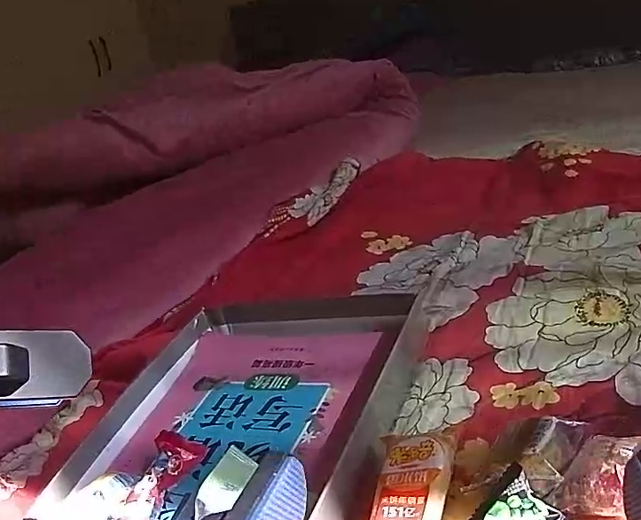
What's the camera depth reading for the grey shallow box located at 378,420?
12.4 in
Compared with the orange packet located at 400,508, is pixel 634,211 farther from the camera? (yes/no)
yes
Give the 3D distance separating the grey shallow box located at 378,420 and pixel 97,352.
14.0 in
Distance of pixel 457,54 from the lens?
80.0 in
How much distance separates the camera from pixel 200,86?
41.4 in
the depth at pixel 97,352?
21.3 in
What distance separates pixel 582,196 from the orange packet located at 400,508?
17.4 in
